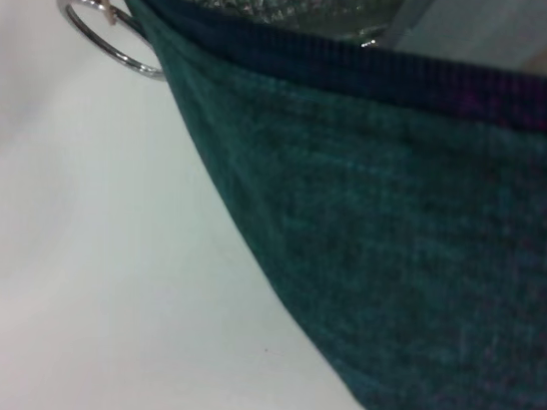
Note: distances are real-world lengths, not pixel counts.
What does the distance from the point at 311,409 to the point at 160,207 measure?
8.4 centimetres

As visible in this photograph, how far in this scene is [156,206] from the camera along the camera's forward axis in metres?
0.211

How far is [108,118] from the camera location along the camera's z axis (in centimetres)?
22.0

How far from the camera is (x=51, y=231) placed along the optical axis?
0.216m

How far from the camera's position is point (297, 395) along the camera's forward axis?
0.644ft

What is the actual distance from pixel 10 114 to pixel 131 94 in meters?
0.045

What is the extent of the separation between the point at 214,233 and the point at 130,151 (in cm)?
4.3

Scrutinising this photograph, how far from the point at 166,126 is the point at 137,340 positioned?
0.245 feet

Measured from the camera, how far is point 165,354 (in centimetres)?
20.4

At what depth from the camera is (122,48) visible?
223 mm

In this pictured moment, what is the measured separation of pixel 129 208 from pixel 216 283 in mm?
41

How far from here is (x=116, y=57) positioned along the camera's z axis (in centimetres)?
22.2

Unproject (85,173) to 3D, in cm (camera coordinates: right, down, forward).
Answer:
(-6.7, -1.1, 21.8)

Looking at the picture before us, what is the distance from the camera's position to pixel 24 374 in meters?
0.209

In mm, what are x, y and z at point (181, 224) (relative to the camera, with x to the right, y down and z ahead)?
(-32, 7, 208)

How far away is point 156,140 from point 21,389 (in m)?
0.096

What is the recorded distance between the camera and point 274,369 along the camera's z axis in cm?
19.8

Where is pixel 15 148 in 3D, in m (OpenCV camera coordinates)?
(-0.093, -0.020, 0.222)
